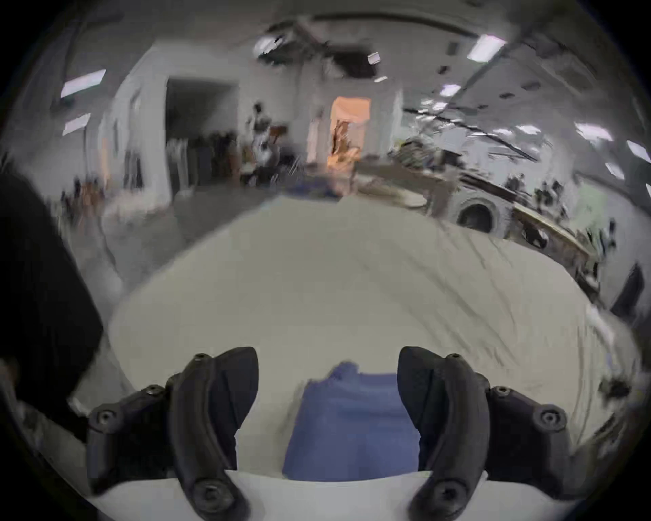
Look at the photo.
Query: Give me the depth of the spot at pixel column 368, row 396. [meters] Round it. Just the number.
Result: 0.23
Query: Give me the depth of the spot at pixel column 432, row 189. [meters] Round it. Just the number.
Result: 1.42
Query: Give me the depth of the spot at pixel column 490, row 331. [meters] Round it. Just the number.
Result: 0.34
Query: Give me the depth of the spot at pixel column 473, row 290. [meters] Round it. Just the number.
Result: 0.45
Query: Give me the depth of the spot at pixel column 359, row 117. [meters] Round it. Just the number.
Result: 4.97
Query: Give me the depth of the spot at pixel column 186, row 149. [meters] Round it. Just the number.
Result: 2.69
